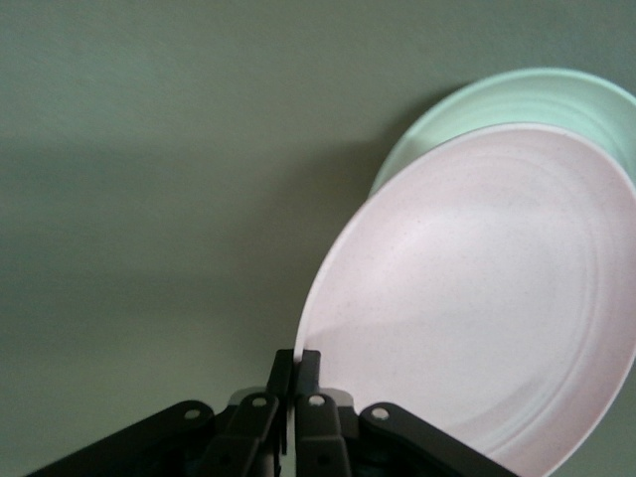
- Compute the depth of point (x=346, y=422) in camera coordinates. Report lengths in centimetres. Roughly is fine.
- The camera is 12 cm from point (x=346, y=422).
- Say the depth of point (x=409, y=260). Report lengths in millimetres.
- Approximately 187 mm.
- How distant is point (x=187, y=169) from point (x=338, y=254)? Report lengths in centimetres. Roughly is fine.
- About 14 cm apart.
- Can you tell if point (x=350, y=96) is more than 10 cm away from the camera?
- Yep.
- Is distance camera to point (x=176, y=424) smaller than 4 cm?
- Nope.
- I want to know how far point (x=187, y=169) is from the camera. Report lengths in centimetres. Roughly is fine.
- 25 cm from the camera.
